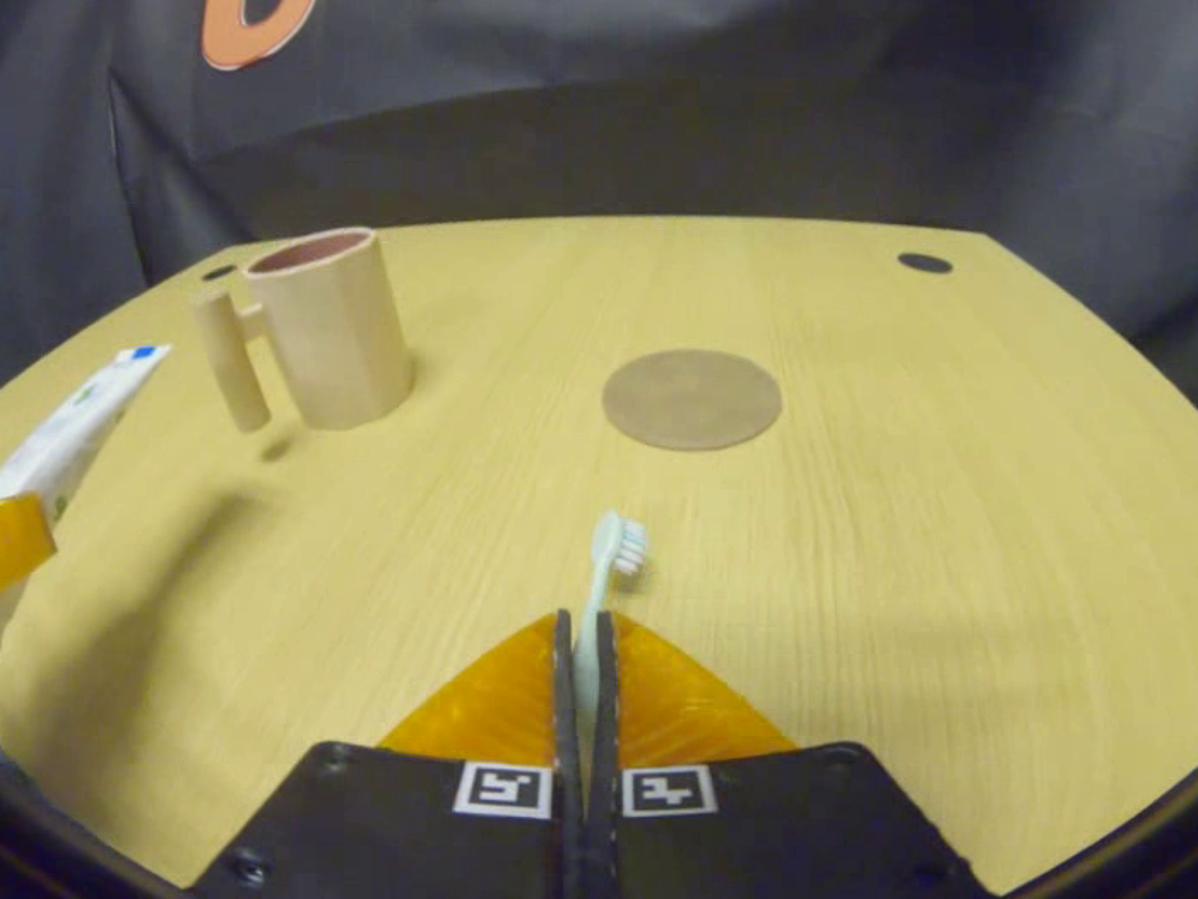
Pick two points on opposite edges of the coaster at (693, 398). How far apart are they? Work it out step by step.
Real size ≈ 9.3 cm
Opposite edges: (603, 399), (781, 399)
Apparent size = 781 − 603 = 178 px
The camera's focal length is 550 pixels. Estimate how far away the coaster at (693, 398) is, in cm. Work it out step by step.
Depth = focal length × real size ÷ apparent size = 550 × 9.3 ÷ 178 = 28.7 cm
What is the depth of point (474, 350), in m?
0.35
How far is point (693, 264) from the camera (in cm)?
46.1
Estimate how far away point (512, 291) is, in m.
0.43
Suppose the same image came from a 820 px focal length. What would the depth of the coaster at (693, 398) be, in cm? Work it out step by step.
Depth = focal length × real size ÷ apparent size = 820 × 9.3 ÷ 178 = 42.8 cm
